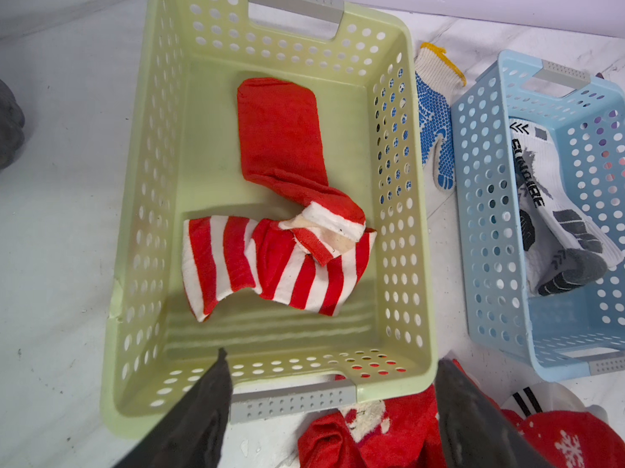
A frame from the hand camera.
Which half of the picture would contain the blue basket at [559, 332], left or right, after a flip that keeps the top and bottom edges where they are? left
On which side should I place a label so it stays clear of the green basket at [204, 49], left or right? right
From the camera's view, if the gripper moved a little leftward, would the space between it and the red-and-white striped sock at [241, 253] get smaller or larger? smaller
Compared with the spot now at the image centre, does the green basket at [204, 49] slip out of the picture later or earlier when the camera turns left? later
